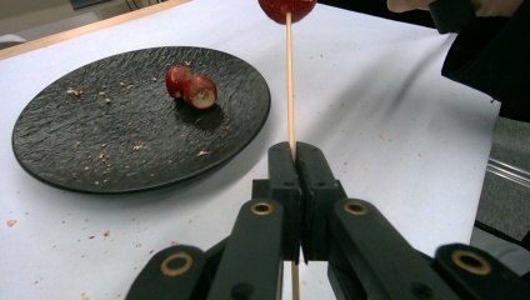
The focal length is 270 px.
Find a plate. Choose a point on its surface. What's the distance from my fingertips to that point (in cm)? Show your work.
Where the fingertips would meet: pixel (288, 168), depth ≈ 11.4 cm
Plate: pixel (94, 144), depth ≈ 21.3 cm
Forward = object depth − fingertip depth = 21.3 − 11.4 = 9.9 cm
Right of the fingertips ≈ -14.5 cm
Down from the fingertips ≈ -1.2 cm
Total distance = √(forward² + right² + down²) = √(9.9² + (-14.5)² + (-1.2)²) = 17.6 cm
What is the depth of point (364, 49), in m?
0.367
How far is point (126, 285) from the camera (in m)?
0.151
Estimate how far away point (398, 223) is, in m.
0.180
